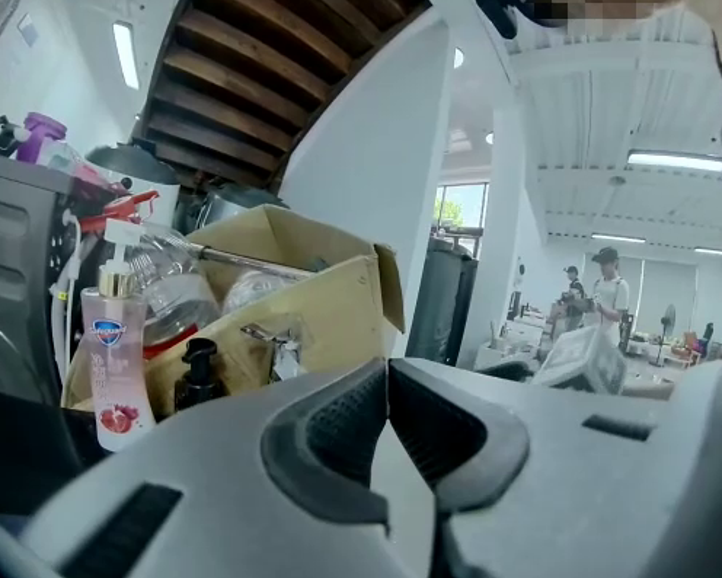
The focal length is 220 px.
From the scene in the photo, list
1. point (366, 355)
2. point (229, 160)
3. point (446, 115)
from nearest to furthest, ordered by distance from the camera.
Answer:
point (366, 355) → point (446, 115) → point (229, 160)

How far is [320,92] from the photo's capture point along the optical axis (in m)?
1.20

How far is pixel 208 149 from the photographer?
4.642 feet

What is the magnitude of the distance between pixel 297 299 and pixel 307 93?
5.422ft

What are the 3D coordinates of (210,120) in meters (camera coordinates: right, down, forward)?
(-1.168, -1.198, 1.181)

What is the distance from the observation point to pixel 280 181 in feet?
6.71

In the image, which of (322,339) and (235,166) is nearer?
(322,339)

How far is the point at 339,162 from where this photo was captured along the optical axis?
4.342ft

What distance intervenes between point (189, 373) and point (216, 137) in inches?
78.06

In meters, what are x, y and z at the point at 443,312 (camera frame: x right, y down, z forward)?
(0.479, 0.145, 1.243)

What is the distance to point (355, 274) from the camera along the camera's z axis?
36.2cm

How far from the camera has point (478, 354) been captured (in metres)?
1.06

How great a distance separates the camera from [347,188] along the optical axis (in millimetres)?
1227

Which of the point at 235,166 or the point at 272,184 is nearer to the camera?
the point at 235,166

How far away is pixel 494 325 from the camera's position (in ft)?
3.56

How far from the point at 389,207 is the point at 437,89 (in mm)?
677

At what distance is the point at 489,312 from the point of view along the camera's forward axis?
135.8 centimetres

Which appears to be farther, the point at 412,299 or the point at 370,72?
the point at 370,72

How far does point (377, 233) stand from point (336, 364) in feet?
2.41

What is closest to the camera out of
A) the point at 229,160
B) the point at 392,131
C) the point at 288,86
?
the point at 392,131

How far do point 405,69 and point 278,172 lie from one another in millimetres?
1441

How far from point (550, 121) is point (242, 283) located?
9.377 ft

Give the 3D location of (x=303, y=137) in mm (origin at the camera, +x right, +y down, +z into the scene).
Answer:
(-504, -1232, 1533)
